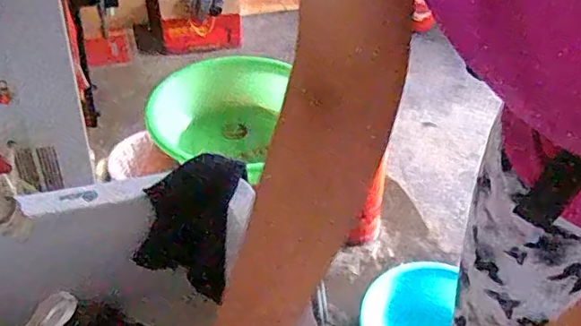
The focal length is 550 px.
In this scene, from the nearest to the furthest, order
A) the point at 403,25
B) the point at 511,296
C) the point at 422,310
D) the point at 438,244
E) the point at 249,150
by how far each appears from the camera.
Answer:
the point at 403,25 < the point at 511,296 < the point at 249,150 < the point at 422,310 < the point at 438,244

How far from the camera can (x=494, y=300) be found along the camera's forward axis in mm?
659

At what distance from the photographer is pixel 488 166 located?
0.62 m

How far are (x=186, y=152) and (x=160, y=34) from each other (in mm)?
1138

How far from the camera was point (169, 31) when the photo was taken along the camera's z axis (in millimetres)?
2056

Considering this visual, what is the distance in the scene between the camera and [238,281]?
41.1cm

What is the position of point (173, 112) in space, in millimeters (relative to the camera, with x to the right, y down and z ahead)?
(-226, -98, 1053)

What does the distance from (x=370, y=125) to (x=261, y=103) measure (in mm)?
690

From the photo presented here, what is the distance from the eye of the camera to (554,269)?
605mm

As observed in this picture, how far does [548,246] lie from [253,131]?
2.054 ft

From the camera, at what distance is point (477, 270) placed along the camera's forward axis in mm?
673

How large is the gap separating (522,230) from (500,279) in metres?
0.08

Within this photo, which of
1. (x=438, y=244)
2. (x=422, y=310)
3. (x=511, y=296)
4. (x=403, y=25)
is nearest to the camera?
(x=403, y=25)

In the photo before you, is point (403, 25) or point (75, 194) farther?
point (75, 194)

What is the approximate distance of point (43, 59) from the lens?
729mm

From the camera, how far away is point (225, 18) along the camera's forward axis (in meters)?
2.17

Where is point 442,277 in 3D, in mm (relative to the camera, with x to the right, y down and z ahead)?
(364, 274, 1309)

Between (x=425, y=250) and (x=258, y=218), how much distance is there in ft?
3.70

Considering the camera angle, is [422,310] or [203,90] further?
[422,310]

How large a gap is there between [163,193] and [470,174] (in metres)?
1.25

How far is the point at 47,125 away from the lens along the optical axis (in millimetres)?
757

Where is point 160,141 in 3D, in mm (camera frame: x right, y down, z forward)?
(-245, -40, 1026)

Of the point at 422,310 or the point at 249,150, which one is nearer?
the point at 249,150
